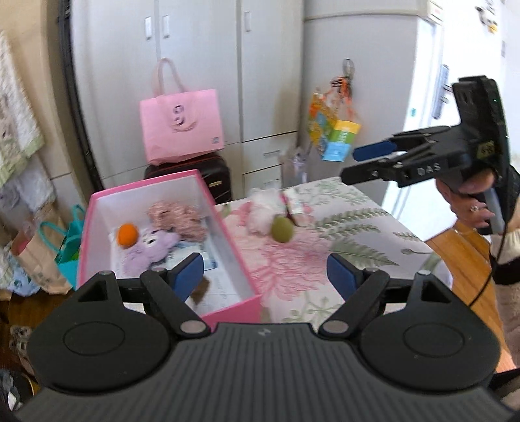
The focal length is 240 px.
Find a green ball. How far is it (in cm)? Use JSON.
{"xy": [282, 229], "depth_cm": 43.1}
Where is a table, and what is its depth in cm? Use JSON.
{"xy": [357, 227], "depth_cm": 47.8}
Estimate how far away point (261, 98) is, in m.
1.119
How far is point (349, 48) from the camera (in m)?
0.822
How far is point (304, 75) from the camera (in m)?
1.158
